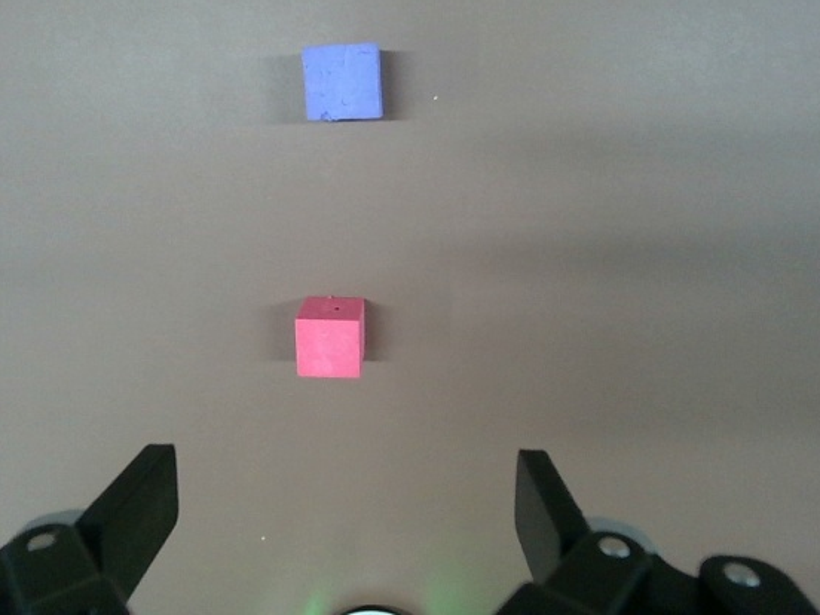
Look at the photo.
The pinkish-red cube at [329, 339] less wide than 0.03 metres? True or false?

false

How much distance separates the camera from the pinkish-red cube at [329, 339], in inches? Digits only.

21.1

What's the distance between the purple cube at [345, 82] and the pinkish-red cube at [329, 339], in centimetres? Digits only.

22.9

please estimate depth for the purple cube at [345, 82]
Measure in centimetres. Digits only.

47.2

